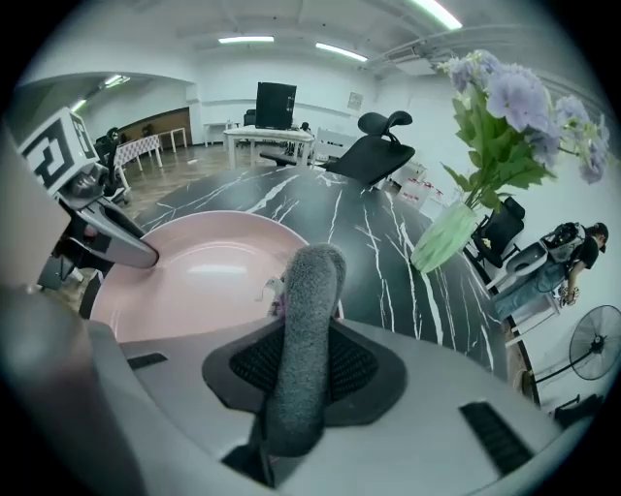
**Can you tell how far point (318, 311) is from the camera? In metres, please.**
It's 0.088 metres away.

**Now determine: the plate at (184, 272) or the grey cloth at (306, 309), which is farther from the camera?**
The plate lies farther out.

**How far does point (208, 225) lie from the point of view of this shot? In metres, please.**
Somewhere near 0.169 metres.

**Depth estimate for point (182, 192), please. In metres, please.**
Around 0.262 metres.

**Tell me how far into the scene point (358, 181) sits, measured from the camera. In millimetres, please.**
Approximately 487 millimetres.

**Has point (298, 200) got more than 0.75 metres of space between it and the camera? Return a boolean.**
False

